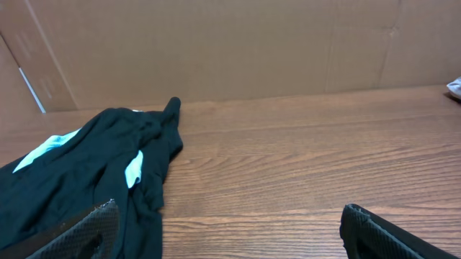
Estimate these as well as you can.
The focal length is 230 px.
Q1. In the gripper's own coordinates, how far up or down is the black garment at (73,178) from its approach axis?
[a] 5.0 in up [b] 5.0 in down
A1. [b] 5.0 in down

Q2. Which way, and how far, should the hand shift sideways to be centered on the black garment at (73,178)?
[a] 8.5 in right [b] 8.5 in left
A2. [b] 8.5 in left

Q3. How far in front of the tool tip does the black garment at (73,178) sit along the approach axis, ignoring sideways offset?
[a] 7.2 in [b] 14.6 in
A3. [a] 7.2 in

